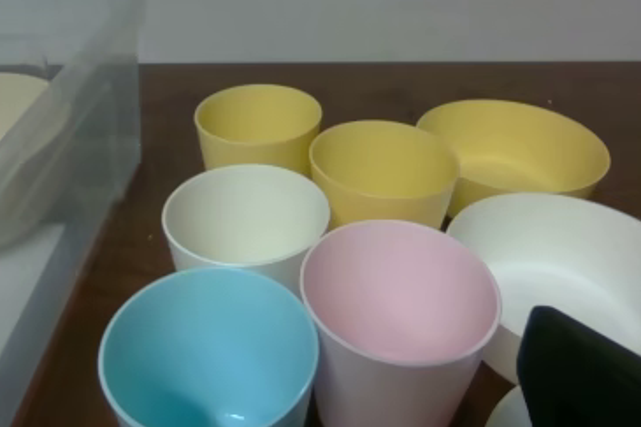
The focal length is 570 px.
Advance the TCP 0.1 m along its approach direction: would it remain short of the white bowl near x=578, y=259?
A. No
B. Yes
B
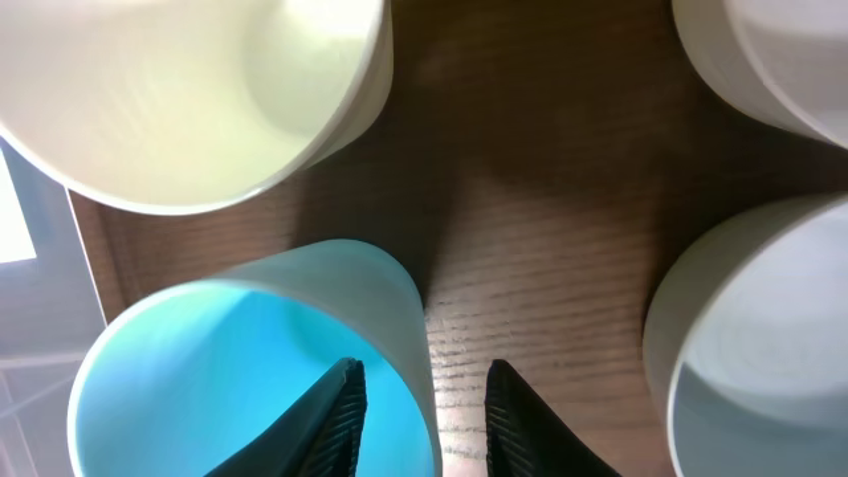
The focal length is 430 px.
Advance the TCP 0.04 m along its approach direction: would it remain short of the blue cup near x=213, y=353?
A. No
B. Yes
A
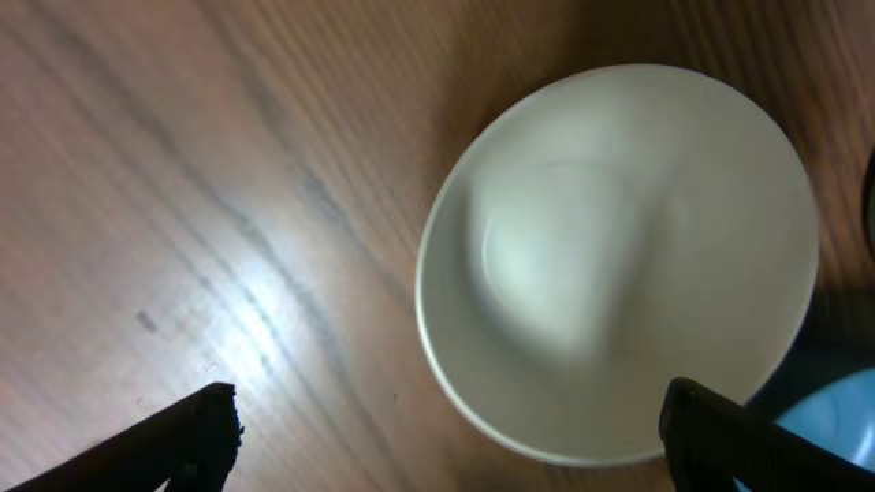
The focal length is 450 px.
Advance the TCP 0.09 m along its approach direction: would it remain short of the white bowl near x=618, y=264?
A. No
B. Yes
B
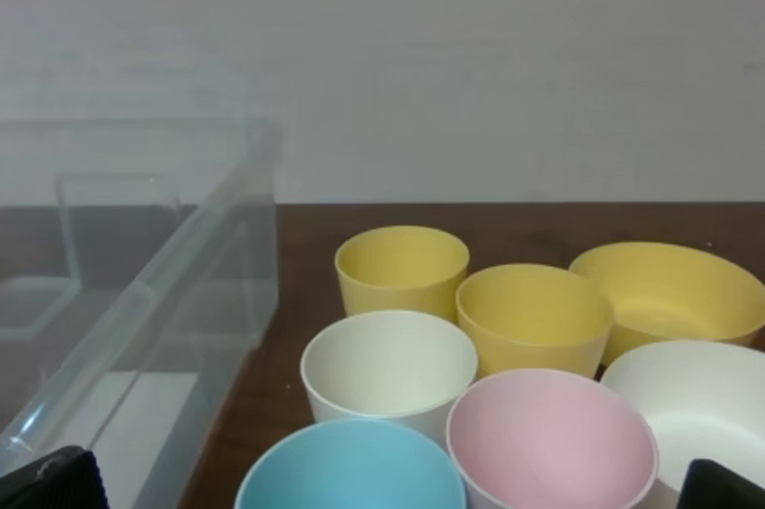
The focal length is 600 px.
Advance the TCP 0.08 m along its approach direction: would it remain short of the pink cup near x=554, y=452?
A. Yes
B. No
A
